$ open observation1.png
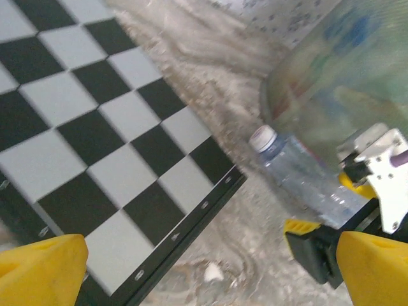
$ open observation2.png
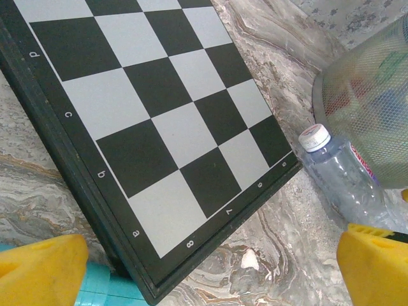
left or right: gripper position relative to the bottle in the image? left
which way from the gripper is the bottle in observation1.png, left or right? right
